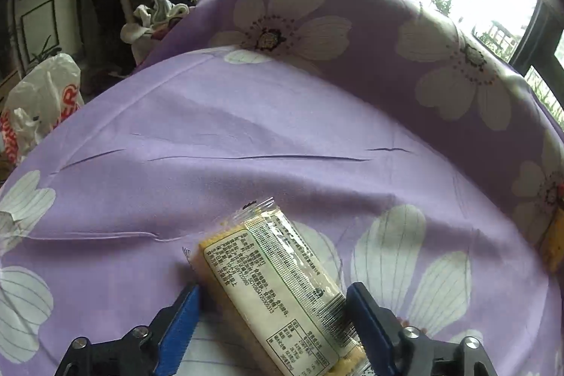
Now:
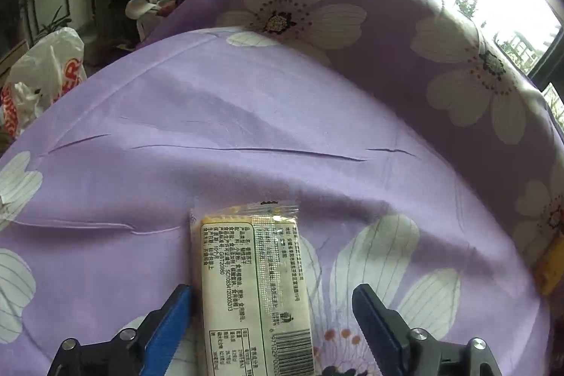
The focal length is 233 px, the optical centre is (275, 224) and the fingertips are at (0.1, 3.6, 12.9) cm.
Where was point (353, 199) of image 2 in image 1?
[362, 195]
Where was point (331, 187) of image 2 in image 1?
[341, 185]
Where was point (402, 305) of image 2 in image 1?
[420, 289]
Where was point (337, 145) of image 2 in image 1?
[341, 148]
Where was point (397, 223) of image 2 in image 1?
[405, 212]
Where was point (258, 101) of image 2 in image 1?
[263, 113]
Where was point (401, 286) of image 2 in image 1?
[416, 271]
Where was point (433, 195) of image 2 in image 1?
[434, 185]
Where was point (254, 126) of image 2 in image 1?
[263, 136]
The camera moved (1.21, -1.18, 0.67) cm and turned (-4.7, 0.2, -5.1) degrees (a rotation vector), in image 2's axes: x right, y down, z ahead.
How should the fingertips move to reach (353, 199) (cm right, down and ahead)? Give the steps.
In image 1: (362, 195)
Lens distortion: small
With the camera's turn undone = (362, 195) rotated by (4.7, -0.2, 5.1) degrees = (365, 183)
Disparity in y = 183 - 199 = -16 px
Pixels from centre = 183 - 224 = -41 px
Depth = (focal length × move down - pixels from centre × move ahead) / disparity = (233 × (-1.18) - (-41) × 0.67) / (-16) = (-274.94 - (-27.47)) / (-16) = -247.47 / (-16) = 15.5 cm
Right of the camera ≈ 5.4 cm
Down from the camera ≈ -1.7 cm
Offset = (right, down, depth) - fingertips = (5.4, -1.7, 15.5) - (0.1, 3.6, 12.9) = (5.3, -5.3, 2.6) cm
Would the fingertips close on that exact spot? no
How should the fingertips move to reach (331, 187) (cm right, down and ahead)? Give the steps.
In image 1: (341, 185)
Lens distortion: small
With the camera's turn undone = (341, 185) rotated by (4.7, -0.2, 5.1) degrees = (345, 171)
Disparity in y = 171 - 187 = -16 px
Pixels from centre = 171 - 224 = -53 px
Depth = (focal length × move down - pixels from centre × move ahead) / disparity = (233 × (-1.18) - (-53) × 0.67) / (-16) = (-274.94 - (-35.51)) / (-16) = -239.43 / (-16) = 15.0 cm
Right of the camera ≈ 3.7 cm
Down from the camera ≈ -2.5 cm
Offset = (right, down, depth) - fingertips = (3.7, -2.5, 15.0) - (0.1, 3.6, 12.9) = (3.6, -6.1, 2.1) cm
Would the fingertips close on that exact spot? no
